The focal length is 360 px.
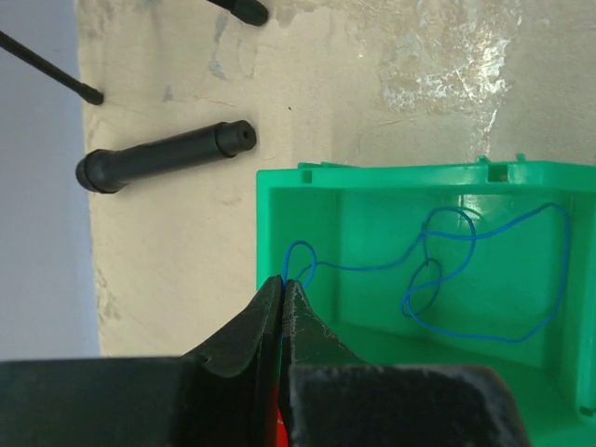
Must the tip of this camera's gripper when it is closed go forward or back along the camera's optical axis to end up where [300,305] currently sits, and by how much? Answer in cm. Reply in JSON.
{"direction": "back", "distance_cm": 3.9}

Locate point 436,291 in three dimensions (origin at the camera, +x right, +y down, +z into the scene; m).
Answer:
(0.085, 0.042, 0.233)

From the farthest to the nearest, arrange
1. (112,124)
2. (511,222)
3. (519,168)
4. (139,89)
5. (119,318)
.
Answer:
(119,318) → (112,124) → (139,89) → (511,222) → (519,168)

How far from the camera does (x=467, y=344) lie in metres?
0.225

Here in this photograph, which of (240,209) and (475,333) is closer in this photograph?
(475,333)

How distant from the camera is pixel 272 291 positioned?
0.407 ft

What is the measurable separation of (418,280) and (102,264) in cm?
40.6

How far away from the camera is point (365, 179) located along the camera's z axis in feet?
0.564

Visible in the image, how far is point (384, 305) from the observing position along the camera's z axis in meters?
0.253

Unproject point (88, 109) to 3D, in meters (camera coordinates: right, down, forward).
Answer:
(-0.273, -0.148, 0.454)

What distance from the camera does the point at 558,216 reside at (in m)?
0.194

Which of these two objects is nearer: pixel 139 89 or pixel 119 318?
pixel 139 89

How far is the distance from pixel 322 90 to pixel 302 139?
0.127 ft

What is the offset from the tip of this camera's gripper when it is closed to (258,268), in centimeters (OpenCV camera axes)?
(-1.8, 0.0, 6.3)

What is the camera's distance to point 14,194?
0.438 meters

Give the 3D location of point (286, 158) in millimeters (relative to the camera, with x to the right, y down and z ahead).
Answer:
(-14, -54, 292)

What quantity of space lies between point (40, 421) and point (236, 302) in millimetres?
314

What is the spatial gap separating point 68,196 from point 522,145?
52.2 centimetres

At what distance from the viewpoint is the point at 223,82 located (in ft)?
1.056

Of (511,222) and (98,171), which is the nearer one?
(511,222)

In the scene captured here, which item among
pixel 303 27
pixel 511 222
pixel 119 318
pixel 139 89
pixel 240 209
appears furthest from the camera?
pixel 119 318

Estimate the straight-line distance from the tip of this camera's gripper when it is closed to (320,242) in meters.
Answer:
0.104

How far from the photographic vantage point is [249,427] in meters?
0.057

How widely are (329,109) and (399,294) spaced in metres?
0.142

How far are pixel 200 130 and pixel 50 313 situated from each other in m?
0.355

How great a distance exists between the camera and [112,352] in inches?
18.62

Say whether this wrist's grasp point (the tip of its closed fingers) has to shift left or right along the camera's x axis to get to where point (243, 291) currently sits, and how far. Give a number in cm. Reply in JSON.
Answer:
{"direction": "left", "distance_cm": 4.7}
